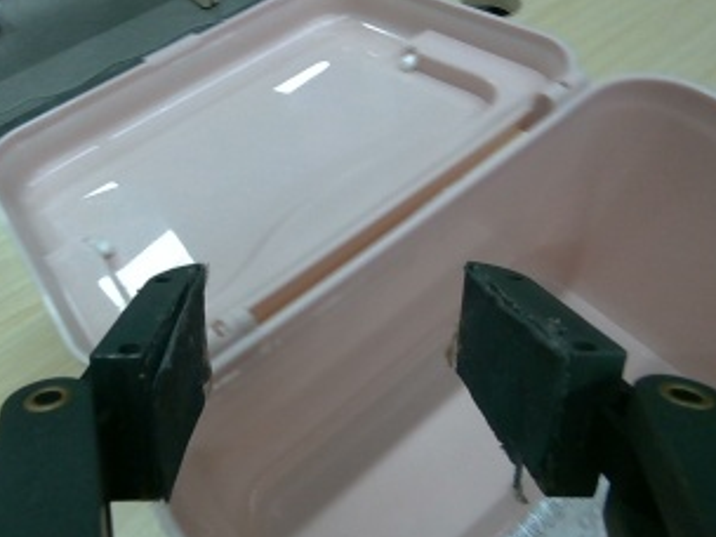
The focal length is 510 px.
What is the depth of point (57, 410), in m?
0.063
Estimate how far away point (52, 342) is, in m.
0.281
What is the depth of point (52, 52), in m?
1.467
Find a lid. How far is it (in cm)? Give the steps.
Location: (243, 158)
Edges: (37, 282), (508, 22)
Size in pixels = √((508 − 37)² + (282 − 22)²) = 538 px
Real size ≈ 21.5 cm
Distance = focal length × real size / size in pixels = 510 × 21.5 / 538 = 20.4 cm
